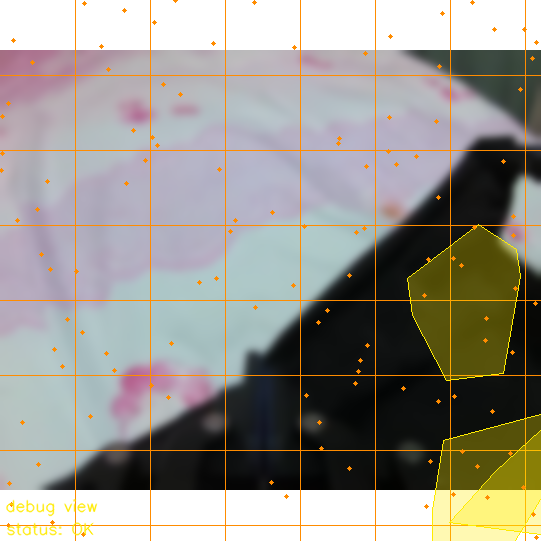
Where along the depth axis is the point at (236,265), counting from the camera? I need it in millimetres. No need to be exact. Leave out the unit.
201
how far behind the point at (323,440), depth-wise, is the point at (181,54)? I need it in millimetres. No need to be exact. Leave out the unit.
426
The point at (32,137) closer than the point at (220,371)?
No
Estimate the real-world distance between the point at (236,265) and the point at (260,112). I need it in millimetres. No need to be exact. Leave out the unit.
219
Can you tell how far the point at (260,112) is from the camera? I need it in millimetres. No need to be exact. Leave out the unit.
329
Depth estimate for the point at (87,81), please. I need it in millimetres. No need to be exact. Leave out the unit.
417
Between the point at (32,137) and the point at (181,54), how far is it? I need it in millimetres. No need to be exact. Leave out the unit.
347
